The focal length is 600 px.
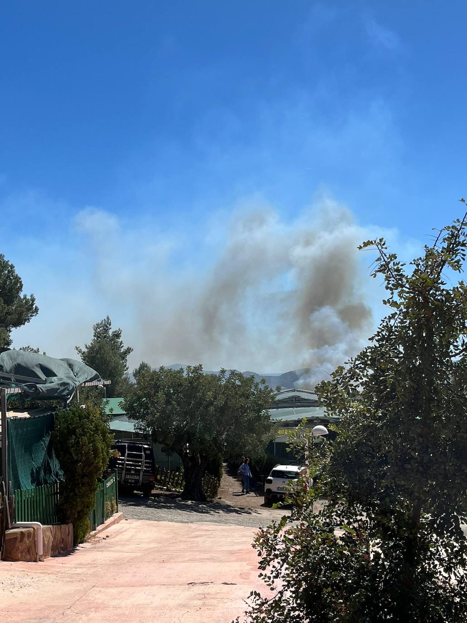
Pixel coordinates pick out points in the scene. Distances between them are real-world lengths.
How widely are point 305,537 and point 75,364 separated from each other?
9.77m

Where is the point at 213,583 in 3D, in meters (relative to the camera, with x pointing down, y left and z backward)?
(3.11, 0.23, -6.83)

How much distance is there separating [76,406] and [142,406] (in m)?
11.3

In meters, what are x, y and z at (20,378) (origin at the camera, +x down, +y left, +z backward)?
(1.24, 3.97, -11.11)

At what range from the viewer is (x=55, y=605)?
606 cm

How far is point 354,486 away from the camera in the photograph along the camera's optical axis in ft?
13.2

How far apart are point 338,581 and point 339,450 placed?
2.71 ft

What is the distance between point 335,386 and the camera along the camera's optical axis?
4301 mm

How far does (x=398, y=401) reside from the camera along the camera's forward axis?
3.98 meters

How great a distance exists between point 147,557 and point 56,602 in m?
3.39

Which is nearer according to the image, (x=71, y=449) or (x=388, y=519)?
(x=388, y=519)

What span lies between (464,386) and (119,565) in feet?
20.9

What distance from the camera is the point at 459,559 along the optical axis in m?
3.84

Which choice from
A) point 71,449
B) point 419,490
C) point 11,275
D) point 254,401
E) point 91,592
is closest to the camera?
point 419,490

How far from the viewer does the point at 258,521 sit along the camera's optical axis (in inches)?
679

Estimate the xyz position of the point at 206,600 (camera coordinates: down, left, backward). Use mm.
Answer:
(2923, 270, -6043)

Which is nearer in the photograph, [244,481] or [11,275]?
[244,481]

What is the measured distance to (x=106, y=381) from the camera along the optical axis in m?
14.6

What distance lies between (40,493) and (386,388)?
6960mm

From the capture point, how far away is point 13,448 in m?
8.77

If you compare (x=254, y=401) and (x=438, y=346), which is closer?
(x=438, y=346)

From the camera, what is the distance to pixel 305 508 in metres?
4.22

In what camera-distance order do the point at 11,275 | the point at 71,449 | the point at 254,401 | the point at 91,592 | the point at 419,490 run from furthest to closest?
the point at 11,275, the point at 254,401, the point at 71,449, the point at 91,592, the point at 419,490
